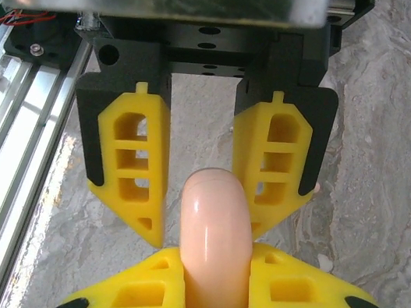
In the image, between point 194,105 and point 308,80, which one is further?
point 194,105

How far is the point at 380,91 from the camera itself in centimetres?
43.3

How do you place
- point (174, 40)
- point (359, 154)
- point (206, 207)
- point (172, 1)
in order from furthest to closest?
point (359, 154), point (174, 40), point (206, 207), point (172, 1)

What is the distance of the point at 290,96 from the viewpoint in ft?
0.32

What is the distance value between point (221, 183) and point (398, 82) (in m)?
0.47

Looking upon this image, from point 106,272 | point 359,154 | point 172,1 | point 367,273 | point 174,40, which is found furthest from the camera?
point 359,154

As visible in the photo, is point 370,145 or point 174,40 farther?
point 370,145

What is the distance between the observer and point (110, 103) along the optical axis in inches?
3.69

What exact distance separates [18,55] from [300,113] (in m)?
0.35

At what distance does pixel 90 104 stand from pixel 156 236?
0.05 meters

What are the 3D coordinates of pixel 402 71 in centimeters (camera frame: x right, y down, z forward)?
(30.5, -12.8, 45.9)

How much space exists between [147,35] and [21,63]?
1.019 ft

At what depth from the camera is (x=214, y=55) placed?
0.402 feet

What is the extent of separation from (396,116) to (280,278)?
0.44 metres

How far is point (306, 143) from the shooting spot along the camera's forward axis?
10.2cm

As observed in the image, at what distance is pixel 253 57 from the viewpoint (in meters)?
0.12

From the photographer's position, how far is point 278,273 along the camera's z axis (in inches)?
2.89

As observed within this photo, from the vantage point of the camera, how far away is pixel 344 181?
0.36 m

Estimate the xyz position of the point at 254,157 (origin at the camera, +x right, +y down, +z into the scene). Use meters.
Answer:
(0.017, 0.001, 0.105)

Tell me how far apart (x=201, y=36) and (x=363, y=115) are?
14.82 inches

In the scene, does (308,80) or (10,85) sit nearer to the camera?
(308,80)

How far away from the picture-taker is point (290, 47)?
9.4cm

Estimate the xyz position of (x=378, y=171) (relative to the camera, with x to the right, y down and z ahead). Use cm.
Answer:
(21.9, 2.2, 37.8)
